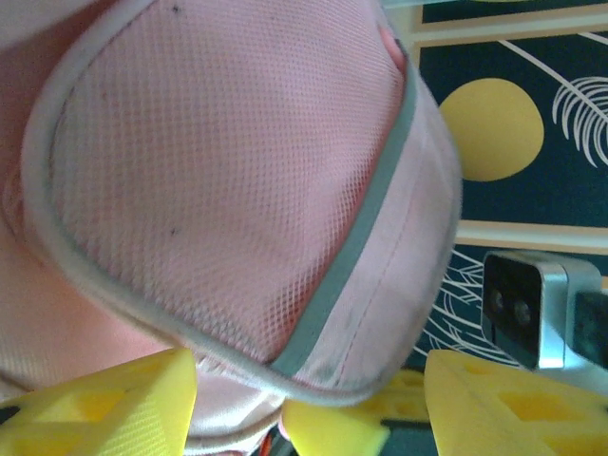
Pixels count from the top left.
The camera sees the surface at (598, 315) at a depth of 5 in.
The real-world distance between the surface at (572, 179) and the surface at (519, 137) is approximately 4 in.
Measured in 3D, the distance from the surface at (592, 302) to the surface at (427, 336) is 23 in.
From the viewpoint of this photo, the surface at (128, 365) is 3 in away.
Seen from the camera, the surface at (519, 137) lies at a depth of 25 in.
Going straight from the surface at (565, 167) to the surface at (128, 365) covers 28 in.
The distance between the lens and the surface at (427, 336) is 26 in.
